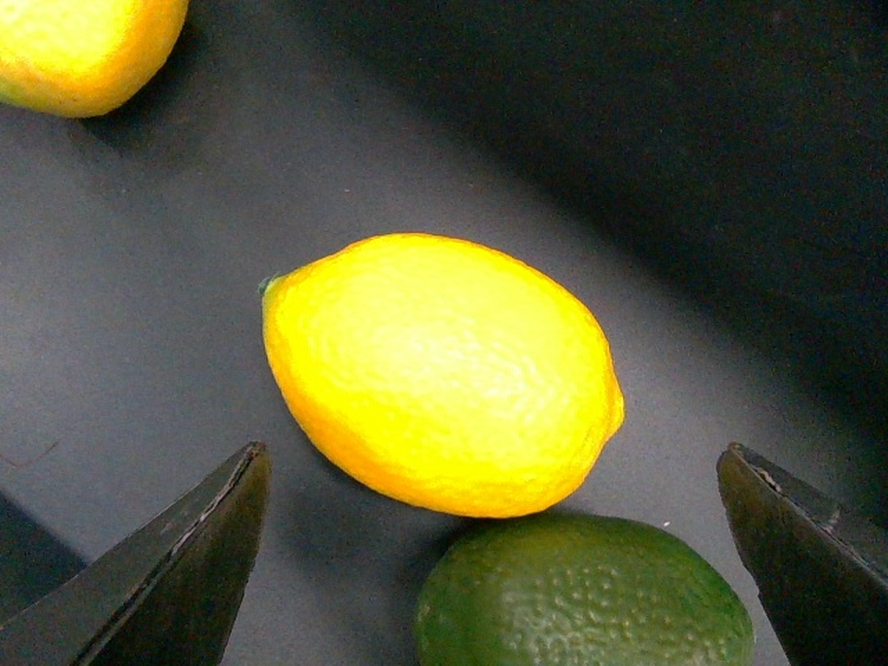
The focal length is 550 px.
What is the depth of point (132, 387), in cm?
16.8
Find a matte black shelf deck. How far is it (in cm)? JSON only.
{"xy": [140, 276], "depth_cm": 17.3}
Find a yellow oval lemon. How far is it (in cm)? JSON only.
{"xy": [440, 372], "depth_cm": 11.6}
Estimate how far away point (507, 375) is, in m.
0.117
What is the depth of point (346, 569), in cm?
16.2
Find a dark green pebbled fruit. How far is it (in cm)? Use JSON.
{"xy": [583, 600], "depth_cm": 12.1}
